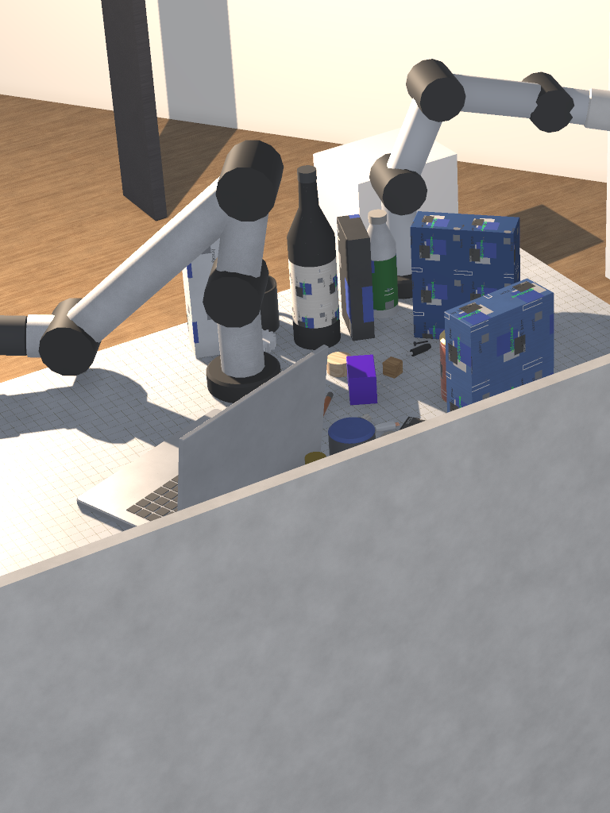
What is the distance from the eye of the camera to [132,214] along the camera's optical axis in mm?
5888

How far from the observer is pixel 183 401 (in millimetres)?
3304

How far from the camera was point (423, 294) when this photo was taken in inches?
133.30

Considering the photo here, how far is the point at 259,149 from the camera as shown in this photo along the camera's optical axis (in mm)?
3138

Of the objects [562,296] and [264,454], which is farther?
[562,296]

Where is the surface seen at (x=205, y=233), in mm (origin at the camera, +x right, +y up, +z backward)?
(-149, 259, -3171)

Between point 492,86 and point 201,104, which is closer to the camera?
point 492,86

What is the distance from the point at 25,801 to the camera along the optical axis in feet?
8.351

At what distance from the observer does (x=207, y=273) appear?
3342 mm

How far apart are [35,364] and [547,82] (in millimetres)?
2024

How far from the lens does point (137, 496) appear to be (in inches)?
120.46

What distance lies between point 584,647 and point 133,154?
124.89 inches

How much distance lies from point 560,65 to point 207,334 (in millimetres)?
2647

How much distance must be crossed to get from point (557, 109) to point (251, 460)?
922 millimetres

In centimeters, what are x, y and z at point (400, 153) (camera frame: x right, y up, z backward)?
(15.5, 40.9, -344.0)

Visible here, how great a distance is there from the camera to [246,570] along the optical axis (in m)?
2.567

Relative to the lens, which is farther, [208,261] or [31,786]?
[208,261]
